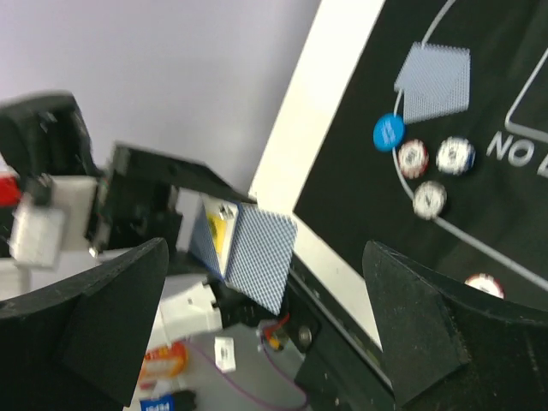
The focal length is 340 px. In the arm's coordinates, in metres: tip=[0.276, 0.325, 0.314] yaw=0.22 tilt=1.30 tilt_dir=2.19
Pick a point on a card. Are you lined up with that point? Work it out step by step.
Card: pixel (437, 81)
Spot straight below the gripper: (527, 266)
Offset right in the image ≈ -0.065 m
Offset up in the image ≈ 0.237 m
Image right, in the arm's axes = (cos(yaw), sin(yaw)) = (cos(0.22), sin(0.22)) = (0.976, 0.218)
Image up, in the arm's axes = (-sin(yaw), cos(yaw)) = (-0.218, 0.976)
Move = offset right × image right + offset up × image up = -0.065 × (0.976, 0.218) + 0.237 × (-0.218, 0.976) = (-0.115, 0.217) m
Target = tip + move = (0.276, 0.325) + (-0.115, 0.217) = (0.161, 0.542) m
Length of the move = √((-0.115)² + 0.217²) = 0.246 m
Lined up (within 0.02 m)? 0.246 ≥ 0.02, so no
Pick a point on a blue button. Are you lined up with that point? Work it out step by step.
Blue button: pixel (390, 132)
Spot straight below the gripper: (527, 266)
Offset right in the image ≈ -0.137 m
Offset up in the image ≈ 0.192 m
Image right, in the arm's axes = (cos(yaw), sin(yaw)) = (cos(0.22), sin(0.22)) = (0.976, 0.218)
Image up, in the arm's axes = (-sin(yaw), cos(yaw)) = (-0.218, 0.976)
Move = offset right × image right + offset up × image up = -0.137 × (0.976, 0.218) + 0.192 × (-0.218, 0.976) = (-0.176, 0.158) m
Target = tip + move = (0.276, 0.325) + (-0.176, 0.158) = (0.100, 0.483) m
Length of the move = √((-0.176)² + 0.158²) = 0.237 m
Lined up (within 0.02 m)? 0.237 ≥ 0.02, so no
